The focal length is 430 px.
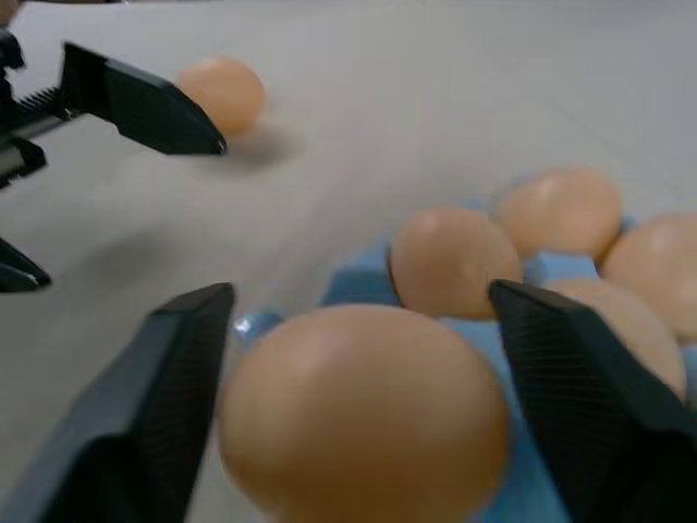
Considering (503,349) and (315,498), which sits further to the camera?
(503,349)

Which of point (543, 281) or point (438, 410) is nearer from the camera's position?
point (438, 410)

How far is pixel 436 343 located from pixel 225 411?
42 mm

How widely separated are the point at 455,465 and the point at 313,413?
2.5 cm

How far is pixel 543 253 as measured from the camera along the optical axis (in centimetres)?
15.4

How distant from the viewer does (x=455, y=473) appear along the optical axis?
0.070 metres

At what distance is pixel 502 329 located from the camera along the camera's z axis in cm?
9.8

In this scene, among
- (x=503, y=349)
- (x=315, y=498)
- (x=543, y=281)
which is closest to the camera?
(x=315, y=498)

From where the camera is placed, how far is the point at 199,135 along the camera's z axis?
17.1cm

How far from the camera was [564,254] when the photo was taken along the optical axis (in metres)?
0.155

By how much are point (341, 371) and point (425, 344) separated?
17 mm

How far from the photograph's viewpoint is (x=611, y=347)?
6.7cm

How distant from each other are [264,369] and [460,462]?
0.039 meters

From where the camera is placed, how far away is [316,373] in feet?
0.250

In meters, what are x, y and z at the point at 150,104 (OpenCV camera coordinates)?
(-0.076, -0.062, 0.169)

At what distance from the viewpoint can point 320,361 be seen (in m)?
0.077

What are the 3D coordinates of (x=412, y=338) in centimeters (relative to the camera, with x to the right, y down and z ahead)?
(1.3, 1.4, 8.0)

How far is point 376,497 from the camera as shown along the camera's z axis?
67 mm

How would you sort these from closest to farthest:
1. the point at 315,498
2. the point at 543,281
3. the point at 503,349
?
the point at 315,498 < the point at 503,349 < the point at 543,281

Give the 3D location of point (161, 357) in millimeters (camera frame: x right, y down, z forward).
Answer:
(-27, 15, 65)

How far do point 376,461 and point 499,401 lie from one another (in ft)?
0.091

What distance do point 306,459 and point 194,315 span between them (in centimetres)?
3.1
